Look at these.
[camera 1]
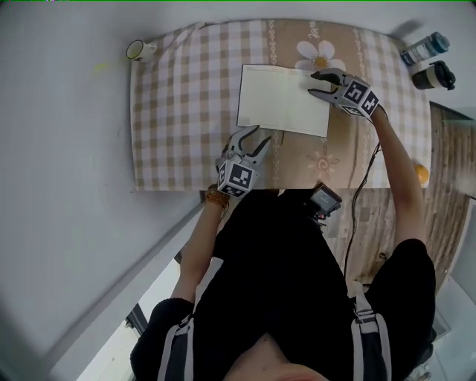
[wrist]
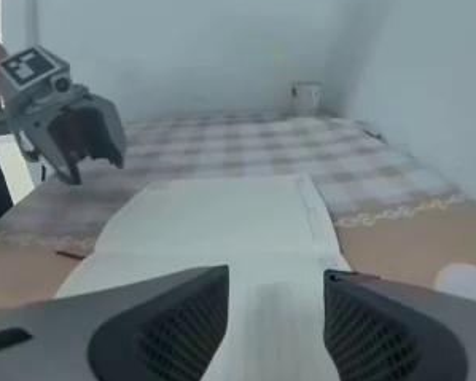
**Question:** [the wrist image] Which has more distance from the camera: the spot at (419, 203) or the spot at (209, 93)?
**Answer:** The spot at (209, 93)

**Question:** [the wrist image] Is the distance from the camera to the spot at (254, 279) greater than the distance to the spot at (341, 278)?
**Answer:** Yep

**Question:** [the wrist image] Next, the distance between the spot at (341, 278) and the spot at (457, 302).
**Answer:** 5.0 centimeters

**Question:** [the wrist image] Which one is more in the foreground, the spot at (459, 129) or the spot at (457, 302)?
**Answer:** The spot at (457, 302)

